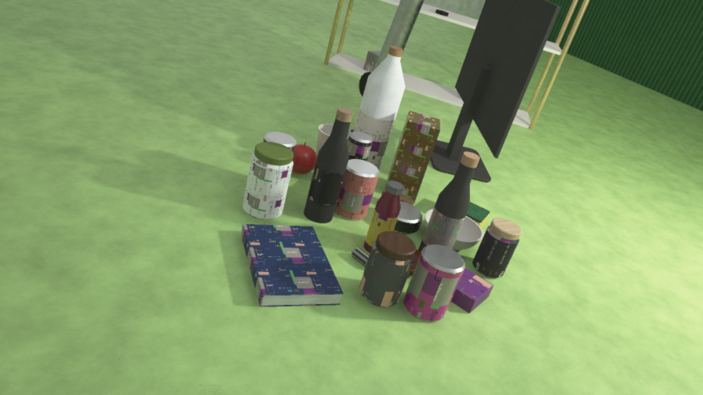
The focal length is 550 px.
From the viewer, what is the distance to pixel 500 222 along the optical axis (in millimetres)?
1048

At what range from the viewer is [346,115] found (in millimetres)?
997

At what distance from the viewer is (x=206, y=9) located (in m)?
2.433

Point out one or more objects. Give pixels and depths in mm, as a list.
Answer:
- bottle (381, 103): 1231 mm
- can (433, 282): 864 mm
- jar (497, 248): 1035 mm

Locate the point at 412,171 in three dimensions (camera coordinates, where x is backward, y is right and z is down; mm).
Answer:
(-1236, 138, -60)

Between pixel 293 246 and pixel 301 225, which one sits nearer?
pixel 293 246

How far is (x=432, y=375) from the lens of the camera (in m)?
0.797

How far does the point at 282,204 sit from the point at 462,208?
13.40 inches

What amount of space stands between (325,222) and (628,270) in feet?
2.337

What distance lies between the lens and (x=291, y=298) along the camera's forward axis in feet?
2.773

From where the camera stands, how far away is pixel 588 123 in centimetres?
238.5

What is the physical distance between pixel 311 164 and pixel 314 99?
0.560m

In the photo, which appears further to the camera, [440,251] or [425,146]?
[425,146]

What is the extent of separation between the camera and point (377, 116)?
1246 mm

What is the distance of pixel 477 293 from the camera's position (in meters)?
0.959

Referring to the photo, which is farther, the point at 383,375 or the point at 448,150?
the point at 448,150

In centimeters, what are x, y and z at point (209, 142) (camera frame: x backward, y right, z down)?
(-128.1, -33.3, -13.0)

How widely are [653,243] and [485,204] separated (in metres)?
0.468
